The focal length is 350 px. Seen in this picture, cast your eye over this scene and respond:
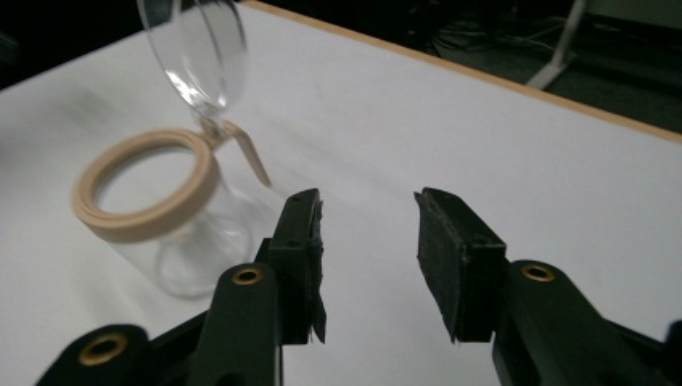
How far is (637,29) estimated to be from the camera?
1.670 meters

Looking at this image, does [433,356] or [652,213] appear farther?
[652,213]

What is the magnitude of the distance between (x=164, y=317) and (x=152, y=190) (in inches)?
5.05

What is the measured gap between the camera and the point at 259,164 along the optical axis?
274mm

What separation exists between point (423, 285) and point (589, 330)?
7.47 inches

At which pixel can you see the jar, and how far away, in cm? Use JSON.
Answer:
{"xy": [174, 234], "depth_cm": 19.4}

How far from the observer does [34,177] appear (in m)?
0.340

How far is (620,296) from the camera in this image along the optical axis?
0.738 ft

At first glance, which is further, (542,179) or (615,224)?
(542,179)

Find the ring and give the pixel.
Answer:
[143, 188]

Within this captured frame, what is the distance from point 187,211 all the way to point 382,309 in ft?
0.443

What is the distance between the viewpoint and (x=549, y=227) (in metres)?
0.261

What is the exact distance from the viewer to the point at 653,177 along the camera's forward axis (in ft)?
0.942

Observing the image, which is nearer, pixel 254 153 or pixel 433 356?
pixel 433 356

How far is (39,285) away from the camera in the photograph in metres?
0.261

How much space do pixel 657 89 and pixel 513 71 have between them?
0.555m

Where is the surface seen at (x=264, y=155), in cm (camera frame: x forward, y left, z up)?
(33.4, 7.2, 3.6)

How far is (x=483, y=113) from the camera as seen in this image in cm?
35.1

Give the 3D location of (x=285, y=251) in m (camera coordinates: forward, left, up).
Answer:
(0.072, 0.011, -0.012)

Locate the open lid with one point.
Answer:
(198,52)
